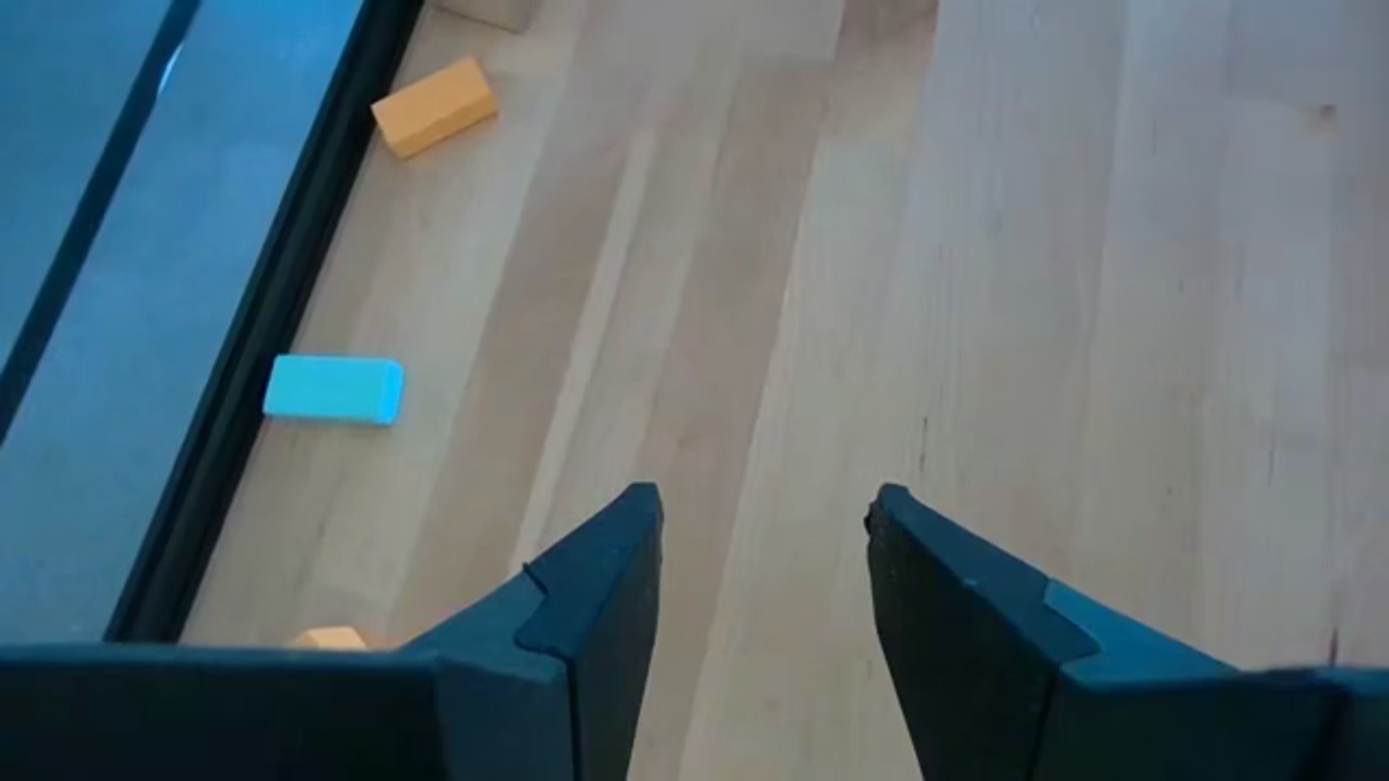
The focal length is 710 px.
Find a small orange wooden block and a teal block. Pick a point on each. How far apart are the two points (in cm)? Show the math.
Small orange wooden block: at (445, 100), depth: about 37.4 cm
Teal block: at (326, 387), depth: about 33.7 cm
Offset in the image plane: about 16.0 cm
Depth offset = 37.4 - 33.7 = 3.7 cm
Distance = sqrt(offset in the image plane^2 + depth offset^2) = sqrt(16.0^2 + 3.7^2) = 16.4 cm
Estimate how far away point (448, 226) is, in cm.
36.9
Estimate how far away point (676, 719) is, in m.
0.292
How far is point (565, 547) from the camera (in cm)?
8.1
